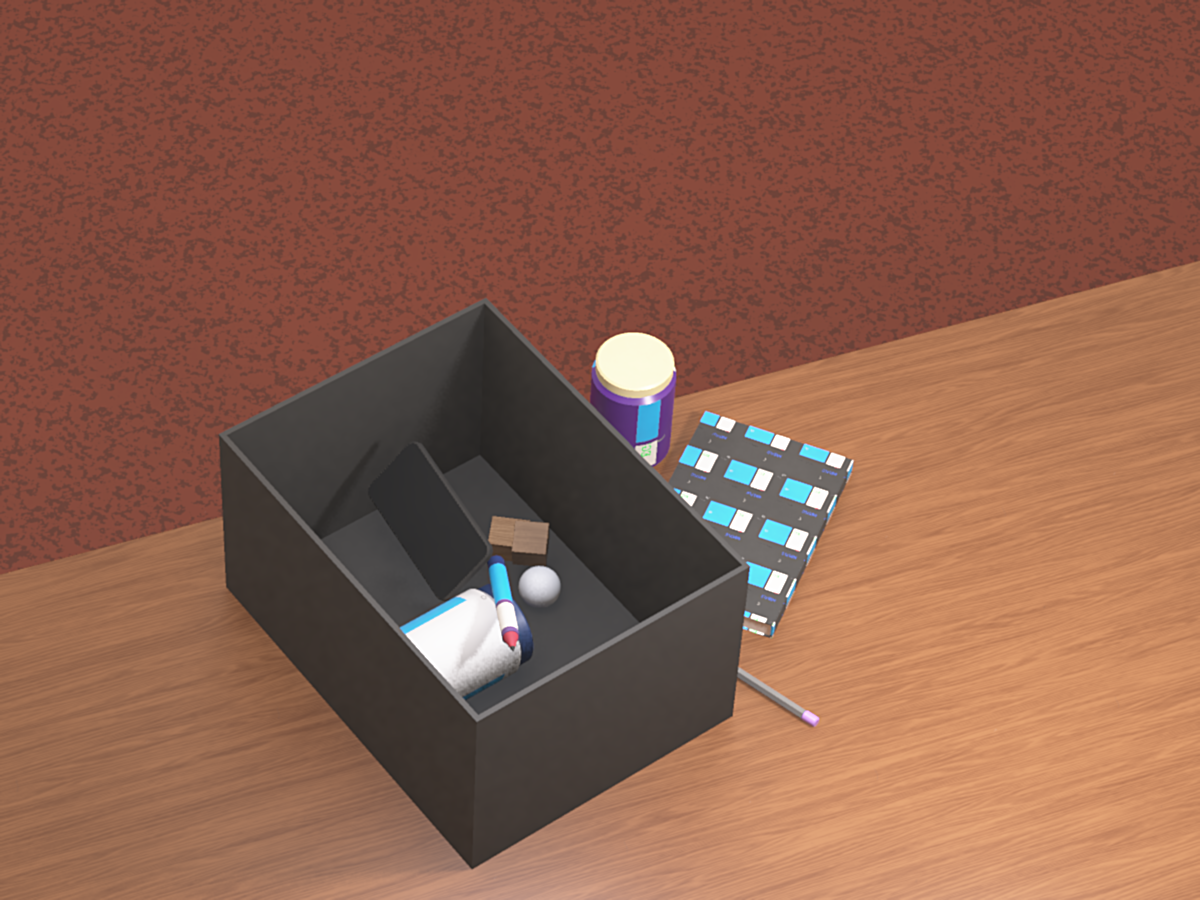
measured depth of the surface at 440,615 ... 3.46 meters
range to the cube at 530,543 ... 3.54 meters
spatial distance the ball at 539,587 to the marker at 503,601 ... 0.11 meters
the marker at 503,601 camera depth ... 3.44 meters
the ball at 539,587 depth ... 3.55 meters
